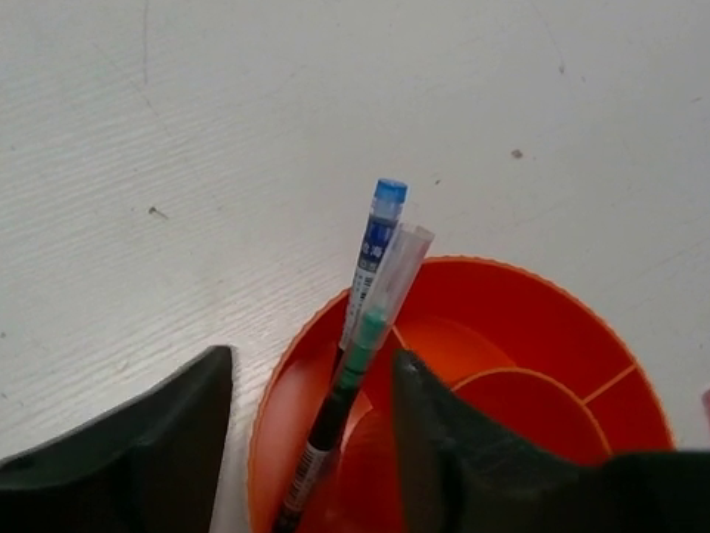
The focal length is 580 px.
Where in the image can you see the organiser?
[535, 322]

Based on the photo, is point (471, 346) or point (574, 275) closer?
point (471, 346)

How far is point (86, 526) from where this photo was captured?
6.1 centimetres

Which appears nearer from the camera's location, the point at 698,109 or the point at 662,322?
the point at 662,322

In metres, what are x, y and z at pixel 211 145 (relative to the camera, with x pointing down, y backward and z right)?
(-0.063, -0.303, -0.075)

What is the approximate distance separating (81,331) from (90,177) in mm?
77

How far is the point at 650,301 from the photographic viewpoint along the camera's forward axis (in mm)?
335

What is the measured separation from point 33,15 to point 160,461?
1.001ft

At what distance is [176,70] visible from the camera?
0.312m

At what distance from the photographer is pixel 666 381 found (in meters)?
0.321

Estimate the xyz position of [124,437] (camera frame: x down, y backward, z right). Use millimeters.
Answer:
(26, -84, -35)

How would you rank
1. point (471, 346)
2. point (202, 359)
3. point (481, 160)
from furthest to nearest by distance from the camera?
point (481, 160) → point (471, 346) → point (202, 359)

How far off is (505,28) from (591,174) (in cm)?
10.7

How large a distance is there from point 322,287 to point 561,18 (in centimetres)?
24.7

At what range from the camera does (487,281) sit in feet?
0.706

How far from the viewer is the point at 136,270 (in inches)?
10.78

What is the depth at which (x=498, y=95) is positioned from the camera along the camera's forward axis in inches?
14.03

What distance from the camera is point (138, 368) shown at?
0.260 metres
